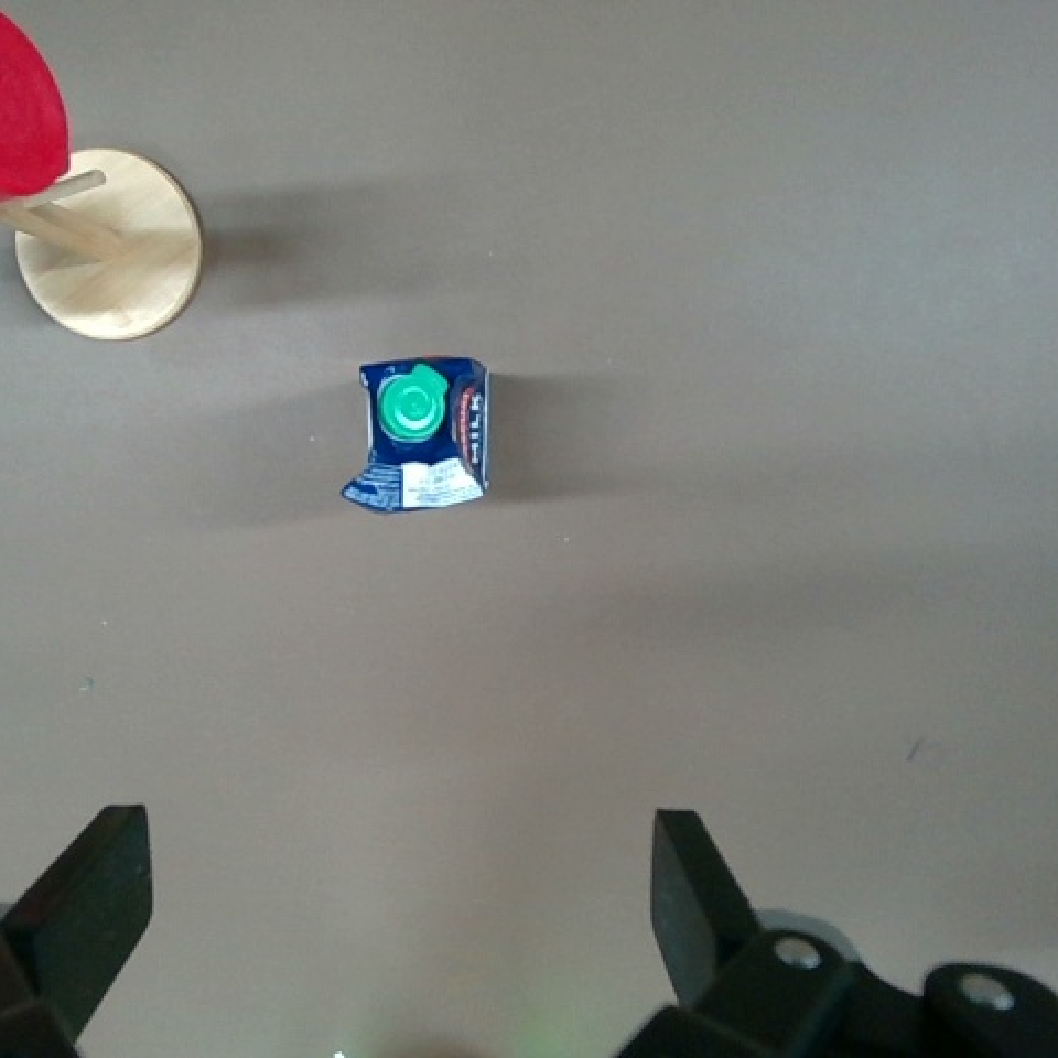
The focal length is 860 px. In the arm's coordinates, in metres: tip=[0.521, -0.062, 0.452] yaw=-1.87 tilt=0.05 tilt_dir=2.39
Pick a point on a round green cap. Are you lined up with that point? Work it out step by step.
Round green cap: at (411, 397)
Spot straight below the gripper: (453, 543)
Gap right in the image ≈ -0.014 m
Gap up in the image ≈ 0.097 m
Image right, in the arm's axes = (cos(yaw), sin(yaw)) = (cos(-1.87), sin(-1.87)) = (-0.295, -0.956)
Image up, in the arm's axes = (-sin(yaw), cos(yaw)) = (0.956, -0.295)
Move = gap right × image right + gap up × image up = -0.014 × (-0.295, -0.956) + 0.097 × (0.956, -0.295) = (0.097, -0.015) m
Goal = tip + move = (0.521, -0.062) + (0.097, -0.015) = (0.618, -0.077) m
Length of the move = √(0.097² + (-0.015)²) = 0.098 m
Lined up (within 0.02 m)? 0.098 ≥ 0.02, so no
